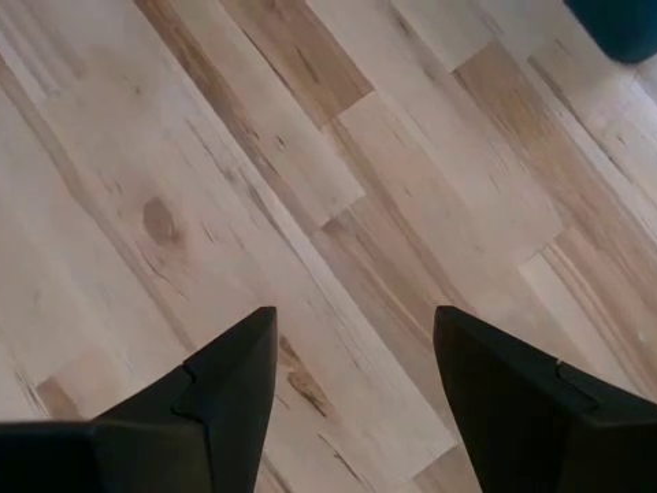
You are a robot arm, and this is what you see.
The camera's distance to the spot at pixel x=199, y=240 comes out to 261 millimetres.
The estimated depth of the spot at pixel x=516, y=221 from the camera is 264 millimetres.
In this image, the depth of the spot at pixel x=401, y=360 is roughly 253 millimetres.
